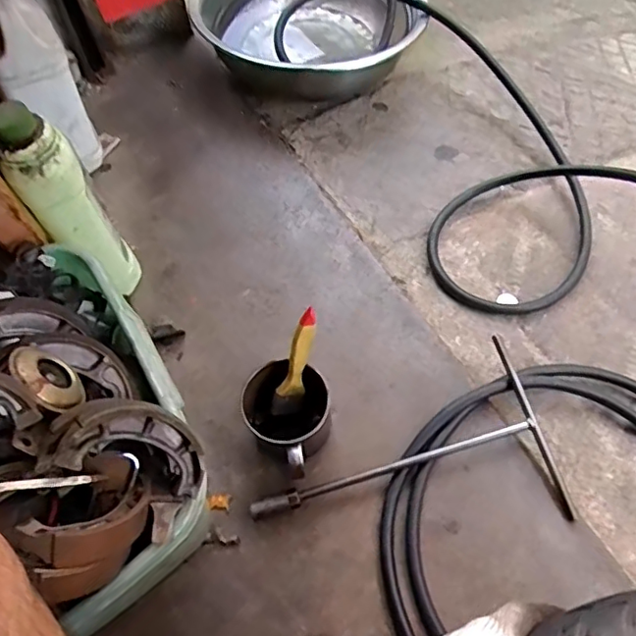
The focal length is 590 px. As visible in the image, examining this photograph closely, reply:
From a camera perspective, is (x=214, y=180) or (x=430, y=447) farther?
(x=214, y=180)

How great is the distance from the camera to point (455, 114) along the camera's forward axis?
35.59 inches

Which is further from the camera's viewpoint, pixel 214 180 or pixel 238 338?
pixel 214 180

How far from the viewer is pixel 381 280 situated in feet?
2.400

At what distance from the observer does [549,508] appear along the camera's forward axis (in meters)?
0.585

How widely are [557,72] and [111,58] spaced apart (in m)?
0.747

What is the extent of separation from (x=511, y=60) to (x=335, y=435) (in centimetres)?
75.8

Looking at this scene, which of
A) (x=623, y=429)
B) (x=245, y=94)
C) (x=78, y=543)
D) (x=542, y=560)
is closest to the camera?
(x=78, y=543)

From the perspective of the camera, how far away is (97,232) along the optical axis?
0.620 meters

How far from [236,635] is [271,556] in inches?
2.97

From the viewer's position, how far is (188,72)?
0.922 meters

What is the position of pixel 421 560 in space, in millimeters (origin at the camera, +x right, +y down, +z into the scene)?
(100, 234, 570)

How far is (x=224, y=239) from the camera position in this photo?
77.2 cm

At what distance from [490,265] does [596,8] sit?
80.3 cm

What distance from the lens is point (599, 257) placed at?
772 millimetres

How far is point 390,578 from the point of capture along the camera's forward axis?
564 millimetres

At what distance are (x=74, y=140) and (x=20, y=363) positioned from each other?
437mm

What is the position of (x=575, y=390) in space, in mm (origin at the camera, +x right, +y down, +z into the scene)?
(286, 80, 657)

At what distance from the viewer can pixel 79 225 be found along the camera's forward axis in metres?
0.606

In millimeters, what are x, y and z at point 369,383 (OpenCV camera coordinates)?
(57, 72, 655)

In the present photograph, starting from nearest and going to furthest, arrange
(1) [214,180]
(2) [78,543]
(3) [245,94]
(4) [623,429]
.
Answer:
(2) [78,543] → (4) [623,429] → (1) [214,180] → (3) [245,94]

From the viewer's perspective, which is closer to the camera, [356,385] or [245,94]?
[356,385]

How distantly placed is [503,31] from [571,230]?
525 mm
